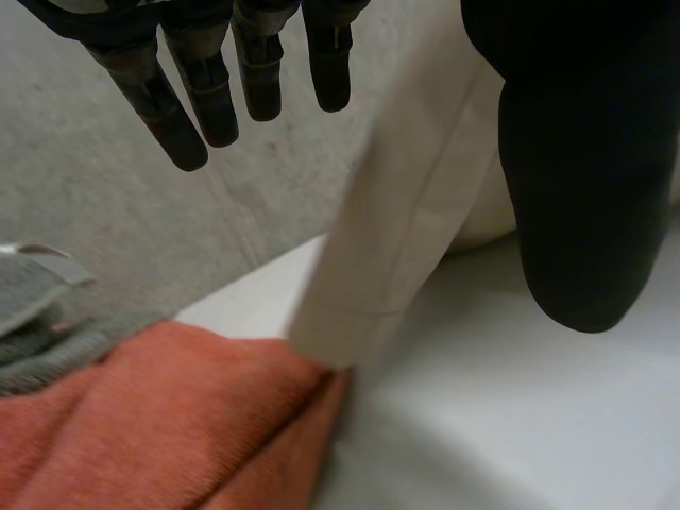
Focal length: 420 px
Let me know the depth of point (282, 193). Tell me briefly.
Answer: Depth: 0.628 m.
point (140, 148) or point (97, 350) nearer to camera
Tell me briefly.
Answer: Point (97, 350), it seems.
Is point (235, 408) in excess of 0.14 m from the lens?
Answer: Yep.
Estimate the real-world distance between point (97, 350) and point (140, 148). Answer in a sentence.
Answer: That's roughly 0.344 m.
